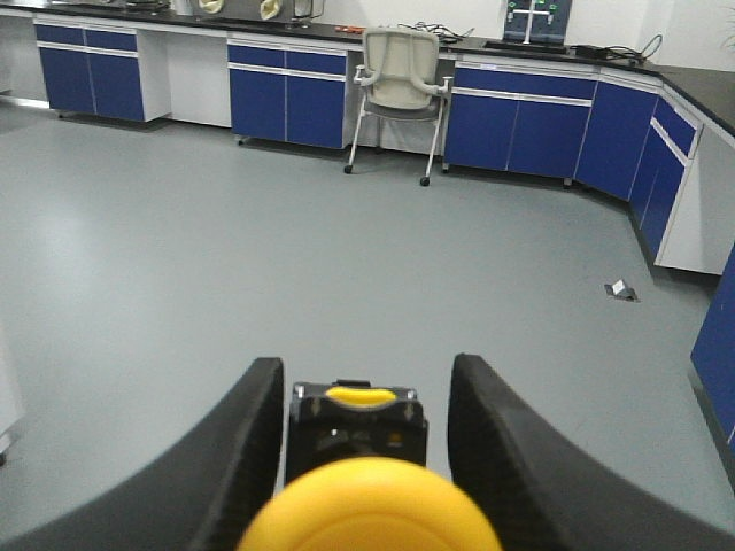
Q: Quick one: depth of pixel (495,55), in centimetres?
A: Pixel (495,55) sits about 327.7 cm away.
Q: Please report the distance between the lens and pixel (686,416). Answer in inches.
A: Its depth is about 66.9 in.
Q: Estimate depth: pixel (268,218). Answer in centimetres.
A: About 282.5 cm from the camera.
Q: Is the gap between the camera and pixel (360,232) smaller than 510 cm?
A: Yes.
